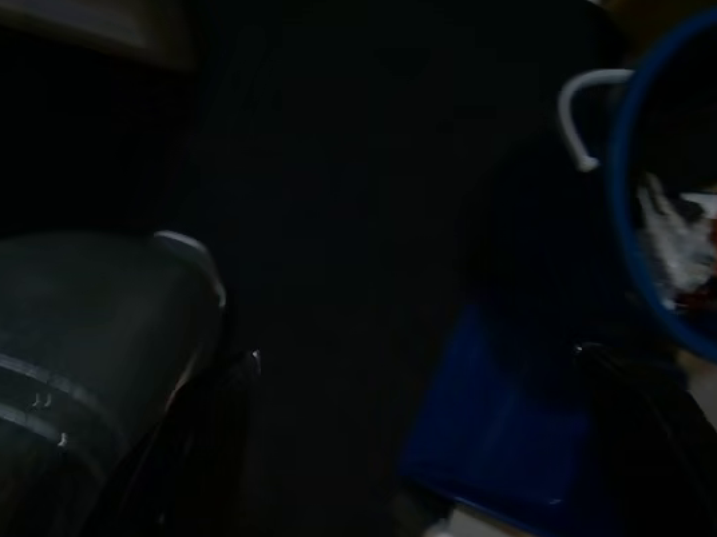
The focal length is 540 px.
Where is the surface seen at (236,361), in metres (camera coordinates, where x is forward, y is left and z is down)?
(0.103, 0.023, 0.018)

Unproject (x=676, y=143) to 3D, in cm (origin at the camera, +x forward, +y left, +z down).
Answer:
(35.2, -20.9, -8.2)

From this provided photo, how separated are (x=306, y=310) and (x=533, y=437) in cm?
24.0

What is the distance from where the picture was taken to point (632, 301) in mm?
324

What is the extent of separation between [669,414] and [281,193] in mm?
395

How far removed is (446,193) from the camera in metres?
0.478

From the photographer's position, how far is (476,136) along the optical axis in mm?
486

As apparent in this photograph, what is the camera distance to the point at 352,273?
45.9 cm

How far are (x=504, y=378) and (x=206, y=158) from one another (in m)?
0.320

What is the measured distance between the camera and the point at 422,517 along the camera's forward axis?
1.546 feet

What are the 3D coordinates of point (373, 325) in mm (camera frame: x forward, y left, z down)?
(462, -14, 49)

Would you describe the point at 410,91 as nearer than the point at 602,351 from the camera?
No

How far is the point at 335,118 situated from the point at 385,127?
0.147 ft

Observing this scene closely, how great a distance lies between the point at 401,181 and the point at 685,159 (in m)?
0.213

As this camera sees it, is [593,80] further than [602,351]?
Yes

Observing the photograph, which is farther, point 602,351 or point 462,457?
point 462,457

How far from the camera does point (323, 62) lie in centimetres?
45.7

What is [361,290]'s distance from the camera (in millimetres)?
461

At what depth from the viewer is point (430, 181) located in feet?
1.560

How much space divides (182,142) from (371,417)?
10.82 inches

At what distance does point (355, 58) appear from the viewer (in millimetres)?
463
